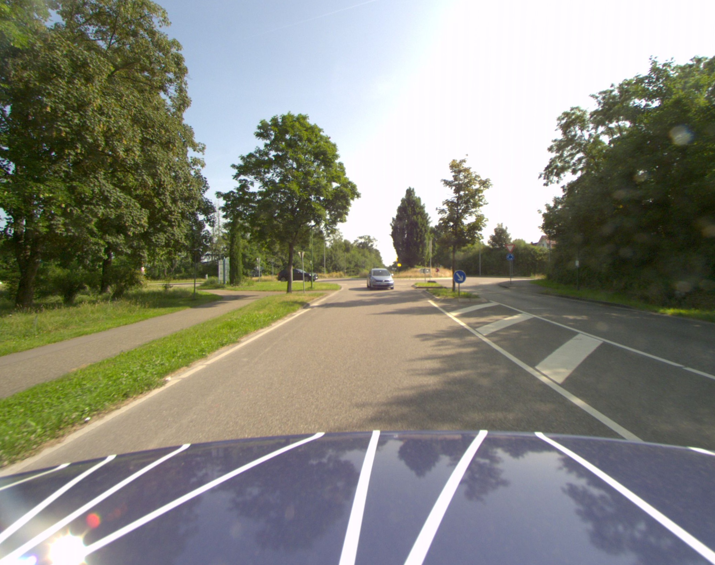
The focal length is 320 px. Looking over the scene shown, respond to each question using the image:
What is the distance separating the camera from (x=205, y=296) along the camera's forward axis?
20.9 meters

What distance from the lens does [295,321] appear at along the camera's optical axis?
10.9 m

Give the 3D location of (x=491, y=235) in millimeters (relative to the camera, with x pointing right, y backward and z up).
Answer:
(24553, -55949, 8514)

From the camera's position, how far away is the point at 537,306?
12.8 meters

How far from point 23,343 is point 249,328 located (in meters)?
5.27

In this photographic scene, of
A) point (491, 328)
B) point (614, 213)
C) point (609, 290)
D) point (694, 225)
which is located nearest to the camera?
point (491, 328)

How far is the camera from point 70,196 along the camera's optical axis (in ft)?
31.7

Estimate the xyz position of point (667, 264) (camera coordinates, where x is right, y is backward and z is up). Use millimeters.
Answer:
(15787, -15091, 939)

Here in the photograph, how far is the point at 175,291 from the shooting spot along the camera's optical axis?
20.6 metres

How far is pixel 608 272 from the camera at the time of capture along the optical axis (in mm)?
17303

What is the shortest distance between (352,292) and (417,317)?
11.9m

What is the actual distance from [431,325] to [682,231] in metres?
13.4

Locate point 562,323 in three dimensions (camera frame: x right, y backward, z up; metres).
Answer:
(6.05, -8.97, -1.19)

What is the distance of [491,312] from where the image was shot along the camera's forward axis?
36.1ft

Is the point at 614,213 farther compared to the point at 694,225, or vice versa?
the point at 614,213

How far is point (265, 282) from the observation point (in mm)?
35191

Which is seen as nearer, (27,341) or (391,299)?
(27,341)

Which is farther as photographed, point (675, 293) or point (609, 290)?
point (609, 290)

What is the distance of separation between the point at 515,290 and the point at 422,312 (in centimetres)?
1338

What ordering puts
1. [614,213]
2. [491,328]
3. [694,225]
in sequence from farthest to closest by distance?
[614,213], [694,225], [491,328]

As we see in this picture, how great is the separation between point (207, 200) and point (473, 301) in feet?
45.8

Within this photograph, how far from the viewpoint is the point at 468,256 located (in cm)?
5759

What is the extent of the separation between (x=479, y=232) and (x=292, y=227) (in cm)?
916
